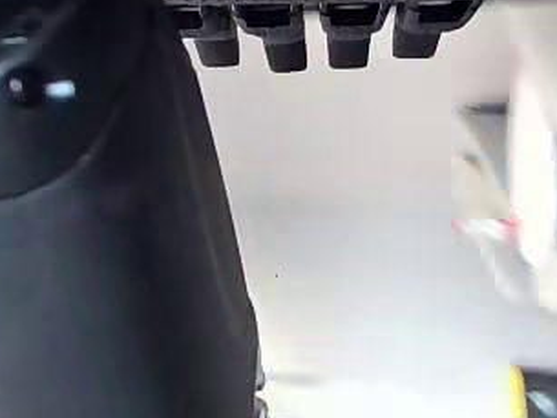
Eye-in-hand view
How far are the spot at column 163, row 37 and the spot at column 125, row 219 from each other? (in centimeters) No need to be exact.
2 centimeters
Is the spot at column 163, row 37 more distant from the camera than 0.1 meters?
nope
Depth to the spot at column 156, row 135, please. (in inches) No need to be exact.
2 inches
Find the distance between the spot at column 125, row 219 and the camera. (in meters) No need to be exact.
0.05 meters
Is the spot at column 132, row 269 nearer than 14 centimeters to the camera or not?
yep
